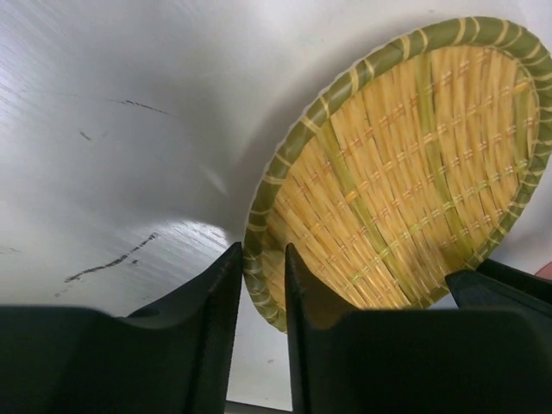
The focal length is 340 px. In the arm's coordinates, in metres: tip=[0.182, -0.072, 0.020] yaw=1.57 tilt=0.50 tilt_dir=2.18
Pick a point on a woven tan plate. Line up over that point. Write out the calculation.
Woven tan plate: pixel (410, 167)
Where the gripper would land: (262, 247)
Offset right in the image: about 0.078 m
Offset up in the image: about 0.023 m
Image right, in the arm's axes = (cos(yaw), sin(yaw)) = (cos(1.57), sin(1.57)) = (0.001, 1.000)
Image up, in the arm's axes = (-sin(yaw), cos(yaw)) = (-1.000, 0.001)
Move = offset right * image right + offset up * image up = 0.078 * (0.001, 1.000) + 0.023 * (-1.000, 0.001) = (-0.023, 0.078) m
Target = tip + move = (0.182, -0.072) + (-0.023, 0.078) = (0.159, 0.006) m
Length of the move = sqrt((-0.023)^2 + 0.078^2) = 0.081 m
Lined up already (within 0.02 m)? 0.081 >= 0.02, so no
